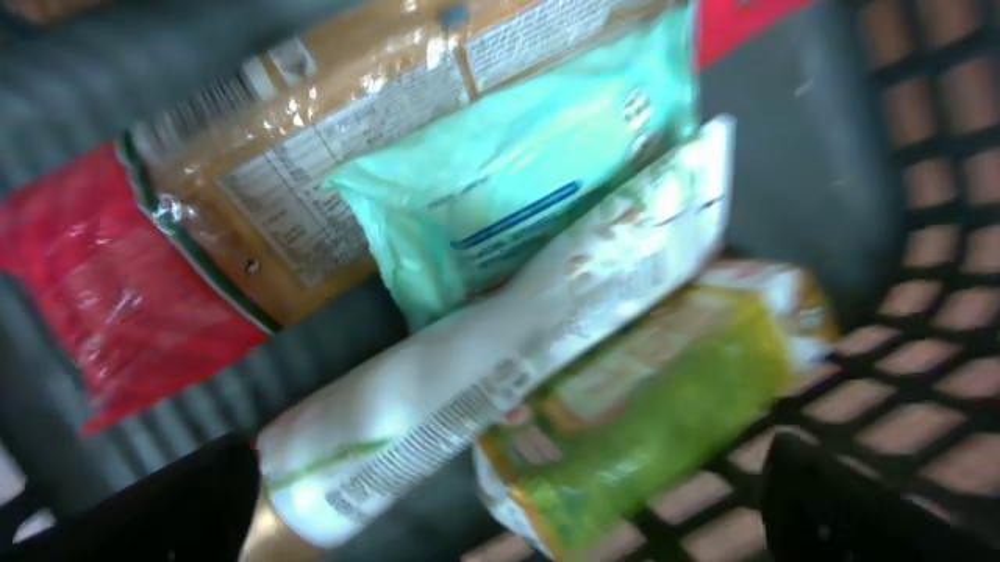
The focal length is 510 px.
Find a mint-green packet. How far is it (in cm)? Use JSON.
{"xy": [500, 174], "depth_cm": 16.9}
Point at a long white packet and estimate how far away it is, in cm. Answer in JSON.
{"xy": [516, 359], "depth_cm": 16.6}
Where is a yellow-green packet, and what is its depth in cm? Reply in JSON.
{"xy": [672, 392], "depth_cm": 17.5}
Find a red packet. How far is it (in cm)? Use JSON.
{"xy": [110, 297], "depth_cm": 14.3}
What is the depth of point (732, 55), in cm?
22.2
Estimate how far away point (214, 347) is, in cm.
16.0
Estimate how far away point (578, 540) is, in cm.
16.2
